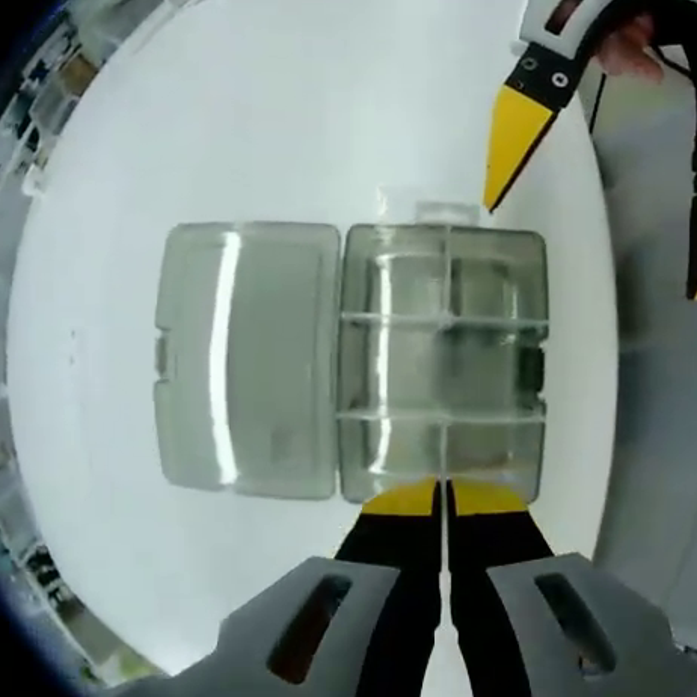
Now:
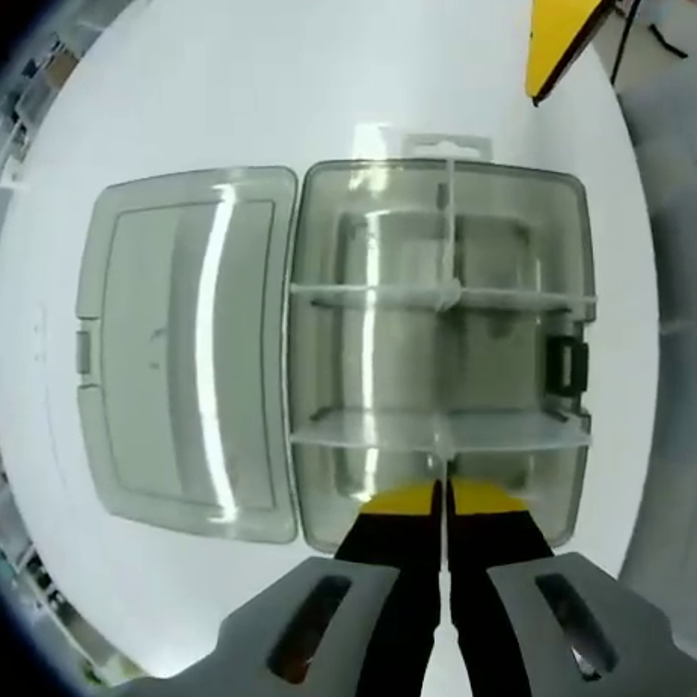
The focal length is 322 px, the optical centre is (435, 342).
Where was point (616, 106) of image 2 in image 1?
[592, 154]
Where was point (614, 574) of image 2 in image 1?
[590, 554]
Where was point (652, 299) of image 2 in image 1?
[611, 318]
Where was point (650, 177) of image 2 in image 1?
[618, 213]
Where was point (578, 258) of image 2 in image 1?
[538, 292]
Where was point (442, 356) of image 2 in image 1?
[442, 363]
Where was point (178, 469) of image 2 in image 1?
[240, 445]
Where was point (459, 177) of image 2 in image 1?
[454, 236]
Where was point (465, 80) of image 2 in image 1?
[462, 140]
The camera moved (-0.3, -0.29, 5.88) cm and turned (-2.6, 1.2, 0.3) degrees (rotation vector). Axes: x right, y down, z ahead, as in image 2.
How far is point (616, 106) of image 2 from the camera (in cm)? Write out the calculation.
Match in image 1: (592, 154)
Lens distortion: too large to triangulate
Depth ~ 16.7 cm
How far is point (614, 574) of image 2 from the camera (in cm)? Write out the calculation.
Match in image 1: (590, 554)
Lens distortion: too large to triangulate
Depth ~ 16.7 cm
